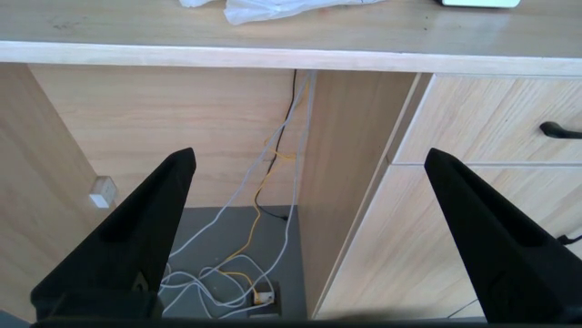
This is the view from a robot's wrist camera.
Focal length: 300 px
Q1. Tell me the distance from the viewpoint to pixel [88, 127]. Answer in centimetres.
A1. 91.4 centimetres, roughly.

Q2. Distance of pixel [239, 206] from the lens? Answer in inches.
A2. Somewhere near 48.8 inches.

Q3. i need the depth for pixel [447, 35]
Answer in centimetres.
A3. About 29.0 centimetres.

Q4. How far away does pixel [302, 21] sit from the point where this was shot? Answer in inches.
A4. 11.5 inches, roughly.

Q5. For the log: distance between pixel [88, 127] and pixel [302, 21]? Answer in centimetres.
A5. My estimate is 88.3 centimetres.

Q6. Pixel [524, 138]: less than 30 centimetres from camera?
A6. No

